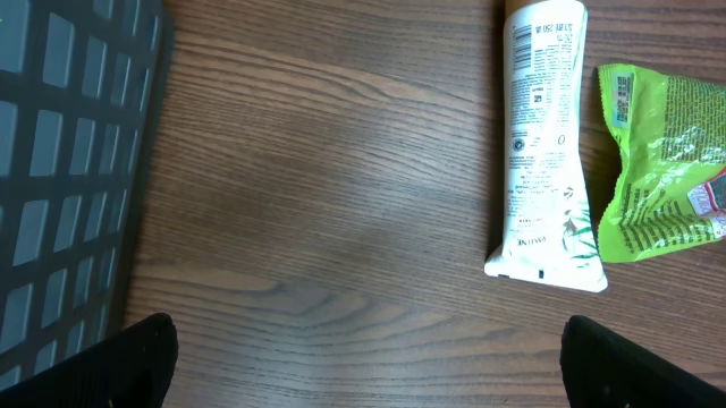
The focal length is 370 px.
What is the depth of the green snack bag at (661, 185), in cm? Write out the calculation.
Physical span ≈ 12.3 cm
Opposite edges: (661, 74), (661, 254)
Span in pixels = 254 − 74 = 180 px
Distance = focal length × physical span ÷ span in pixels = 370 × 12.3 ÷ 180 = 25.3 cm
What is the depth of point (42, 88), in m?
0.140
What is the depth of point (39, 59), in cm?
13.4
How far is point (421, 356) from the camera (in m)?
0.284
